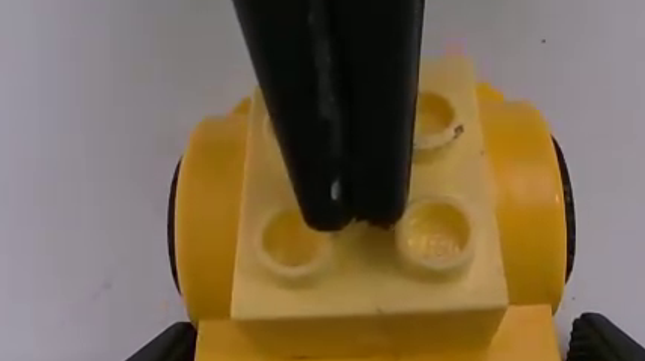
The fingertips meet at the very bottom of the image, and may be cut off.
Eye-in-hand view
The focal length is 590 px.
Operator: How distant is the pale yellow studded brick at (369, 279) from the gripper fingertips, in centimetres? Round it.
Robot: 3
